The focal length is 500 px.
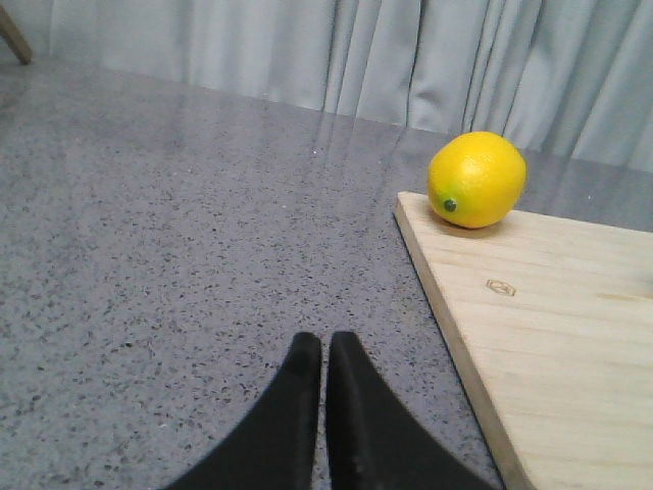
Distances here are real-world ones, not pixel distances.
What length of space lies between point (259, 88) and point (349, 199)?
0.34m

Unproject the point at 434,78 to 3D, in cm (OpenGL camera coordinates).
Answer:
(14.8, 20.2, -69.8)

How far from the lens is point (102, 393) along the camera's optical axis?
0.20 metres

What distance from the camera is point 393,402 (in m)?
0.08

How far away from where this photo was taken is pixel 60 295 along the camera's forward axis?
244 mm

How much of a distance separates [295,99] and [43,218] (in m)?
0.46

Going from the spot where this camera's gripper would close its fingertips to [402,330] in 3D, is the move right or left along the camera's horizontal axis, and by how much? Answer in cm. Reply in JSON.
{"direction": "right", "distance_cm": 4.1}

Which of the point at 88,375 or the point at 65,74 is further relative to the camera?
the point at 65,74

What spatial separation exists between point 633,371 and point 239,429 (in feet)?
0.78

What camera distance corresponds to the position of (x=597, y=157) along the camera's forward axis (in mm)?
758

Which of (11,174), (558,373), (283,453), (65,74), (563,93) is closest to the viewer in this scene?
(283,453)

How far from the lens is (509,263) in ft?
1.07

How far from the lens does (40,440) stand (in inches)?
6.83

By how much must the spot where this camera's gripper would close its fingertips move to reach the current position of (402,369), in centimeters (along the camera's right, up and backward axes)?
(3.7, -3.6, -12.6)

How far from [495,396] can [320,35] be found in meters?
0.57

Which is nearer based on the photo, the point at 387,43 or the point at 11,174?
the point at 11,174

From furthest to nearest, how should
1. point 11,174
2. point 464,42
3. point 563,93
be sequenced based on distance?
point 563,93, point 464,42, point 11,174

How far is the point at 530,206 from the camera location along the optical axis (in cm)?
50.8

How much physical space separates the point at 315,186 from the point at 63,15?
448 millimetres

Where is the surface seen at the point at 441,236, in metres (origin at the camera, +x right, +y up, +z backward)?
(0.078, -0.008, -0.346)

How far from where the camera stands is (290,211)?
382 mm

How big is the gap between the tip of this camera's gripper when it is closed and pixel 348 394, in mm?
31

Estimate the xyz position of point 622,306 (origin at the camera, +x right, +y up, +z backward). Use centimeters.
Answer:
(17.7, -4.9, -30.4)

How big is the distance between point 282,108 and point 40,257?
45.6 centimetres

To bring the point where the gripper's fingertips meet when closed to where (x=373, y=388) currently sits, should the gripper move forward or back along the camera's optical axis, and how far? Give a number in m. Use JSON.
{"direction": "back", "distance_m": 0.029}

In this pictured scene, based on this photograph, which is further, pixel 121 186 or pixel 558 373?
pixel 121 186

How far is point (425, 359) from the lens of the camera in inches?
9.92
